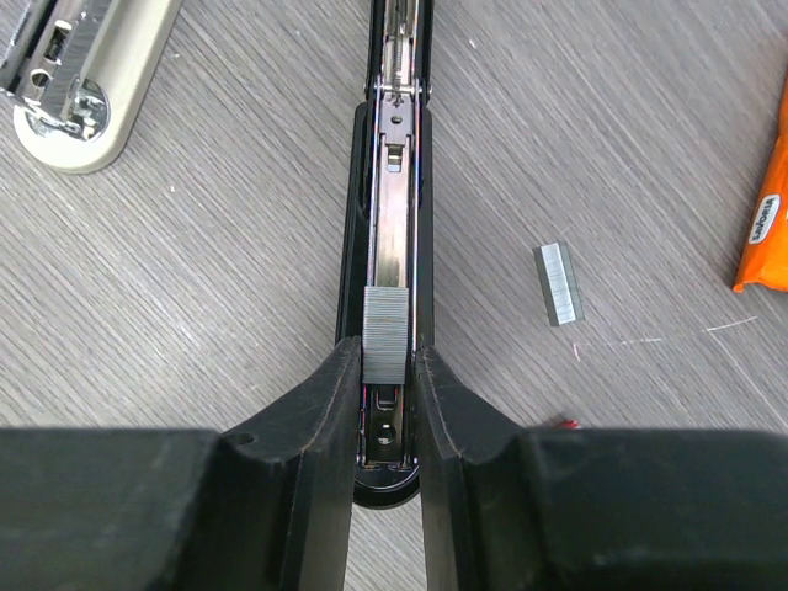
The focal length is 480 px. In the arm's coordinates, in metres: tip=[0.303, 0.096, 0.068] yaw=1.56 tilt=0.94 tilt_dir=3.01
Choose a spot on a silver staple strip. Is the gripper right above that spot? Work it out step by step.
Silver staple strip: pixel (384, 333)
Going straight down, the gripper lands at: (386, 353)
Offset right in the image ≈ -0.002 m
Offset up in the image ≈ 0.007 m
Image right, in the arm's axes = (cos(yaw), sin(yaw)) = (cos(1.56), sin(1.56)) = (0.011, 1.000)
Image up, in the arm's axes = (-sin(yaw), cos(yaw)) = (-1.000, 0.011)
Move = offset right · image right + offset up · image up = -0.002 · (0.011, 1.000) + 0.007 · (-1.000, 0.011) = (-0.007, -0.002) m
Target = tip + move = (0.303, 0.096) + (-0.007, -0.002) = (0.296, 0.094) m
Distance to move = √((-0.007)² + (-0.002)²) = 0.007 m
Lined up (within 0.02 m)? 0.007 < 0.02, so yes
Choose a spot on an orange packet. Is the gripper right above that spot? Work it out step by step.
Orange packet: pixel (765, 259)
Going straight down, the gripper lands at: (386, 353)
Offset right in the image ≈ 0.171 m
Offset up in the image ≈ 0.038 m
Image right, in the arm's axes = (cos(yaw), sin(yaw)) = (cos(1.56), sin(1.56)) = (0.011, 1.000)
Image up, in the arm's axes = (-sin(yaw), cos(yaw)) = (-1.000, 0.011)
Move = offset right · image right + offset up · image up = 0.171 · (0.011, 1.000) + 0.038 · (-1.000, 0.011) = (-0.036, 0.171) m
Target = tip + move = (0.303, 0.096) + (-0.036, 0.171) = (0.267, 0.267) m
Distance to move = √((-0.036)² + 0.171²) = 0.175 m
Lined up (within 0.02 m)? 0.175 ≥ 0.02, so no
